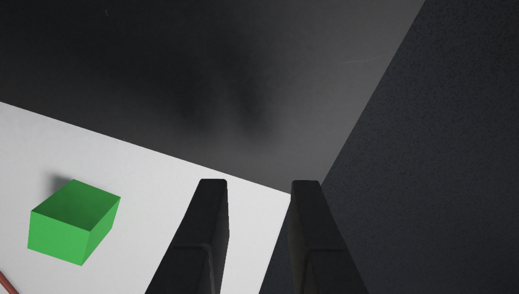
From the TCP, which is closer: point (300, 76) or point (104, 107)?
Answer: point (300, 76)
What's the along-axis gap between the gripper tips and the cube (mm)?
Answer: 32 millimeters
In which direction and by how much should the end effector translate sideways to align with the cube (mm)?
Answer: left 99 millimeters
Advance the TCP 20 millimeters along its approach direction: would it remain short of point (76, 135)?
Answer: yes
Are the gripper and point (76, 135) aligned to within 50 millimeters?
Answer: no
